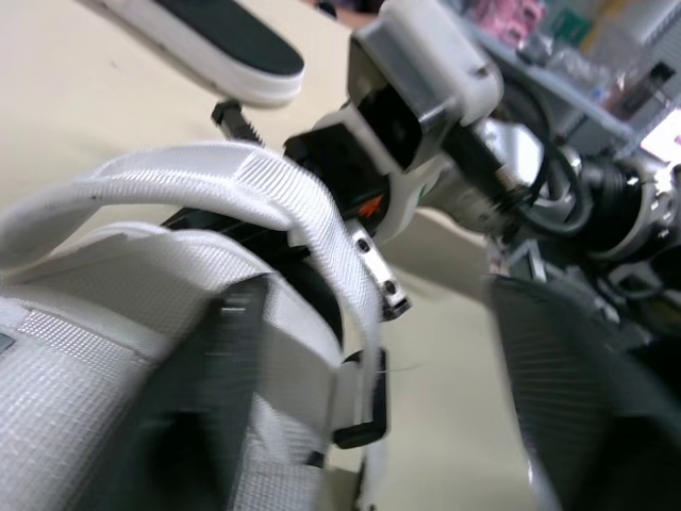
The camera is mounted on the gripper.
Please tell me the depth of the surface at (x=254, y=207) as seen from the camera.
Maybe 8.8 centimeters.
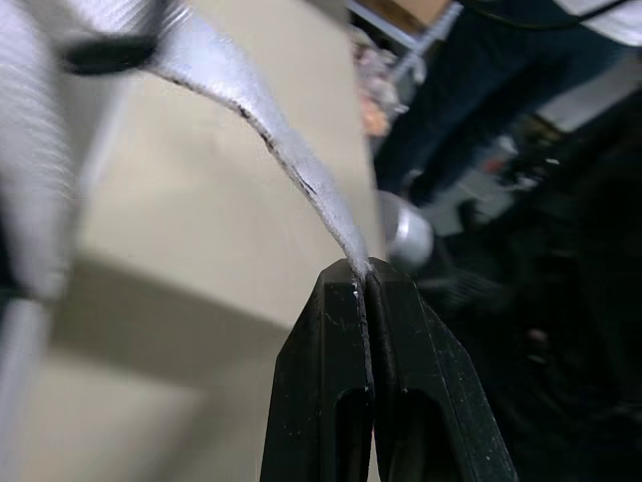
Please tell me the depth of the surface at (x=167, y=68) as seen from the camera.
Maybe 5.9 centimeters.
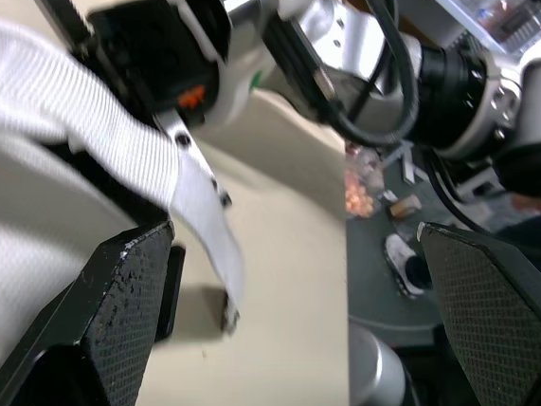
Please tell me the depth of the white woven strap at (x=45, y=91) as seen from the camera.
Maybe 8.2 centimeters.
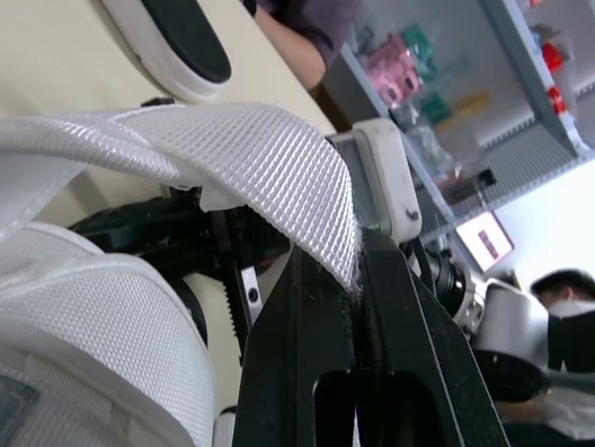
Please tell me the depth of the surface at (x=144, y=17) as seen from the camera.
Maybe 28.0 centimeters.
